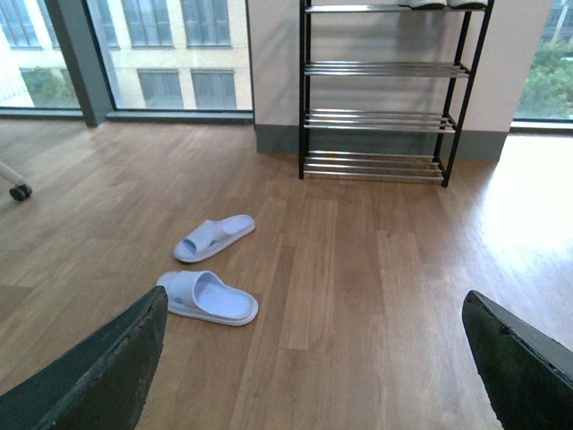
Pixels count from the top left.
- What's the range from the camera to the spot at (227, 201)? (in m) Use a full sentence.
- From where the picture was taken, the spot at (227, 201) is about 1.138 metres away.
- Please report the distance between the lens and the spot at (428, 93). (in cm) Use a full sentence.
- From the lens, the spot at (428, 93) is about 123.9 centimetres away.
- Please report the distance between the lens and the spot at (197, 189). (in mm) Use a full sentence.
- The depth of the spot at (197, 189) is 1204 millimetres.
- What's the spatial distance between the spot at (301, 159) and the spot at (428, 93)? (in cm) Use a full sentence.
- The Euclidean distance from the spot at (301, 159) to the spot at (428, 93) measures 50.0 centimetres.
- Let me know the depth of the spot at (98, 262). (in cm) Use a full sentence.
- The spot at (98, 262) has a depth from the camera of 90.0 centimetres.
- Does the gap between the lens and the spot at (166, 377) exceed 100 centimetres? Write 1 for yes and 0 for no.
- 0
